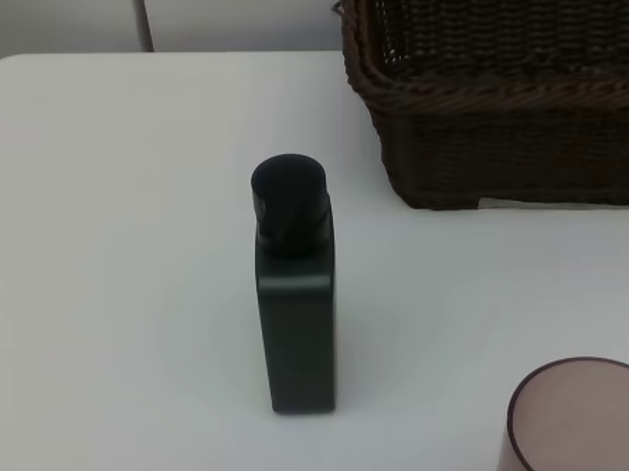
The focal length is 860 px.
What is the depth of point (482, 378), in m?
0.450
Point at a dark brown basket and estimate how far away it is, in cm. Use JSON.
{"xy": [621, 95], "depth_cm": 44.1}
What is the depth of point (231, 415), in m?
0.438
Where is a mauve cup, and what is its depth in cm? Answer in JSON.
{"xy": [602, 439], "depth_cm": 35.0}
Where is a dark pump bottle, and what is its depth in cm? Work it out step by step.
Pixel: (293, 246)
Edge pixels: (257, 285), (334, 283)
Apparent size = sqrt((334 - 257)^2 + (285 - 283)^2) = 77 px
True size ≈ 3.1 cm
Distance = focal length * true size / apparent size = 860 * 3.1 / 77 = 34.6 cm
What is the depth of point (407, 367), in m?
0.456
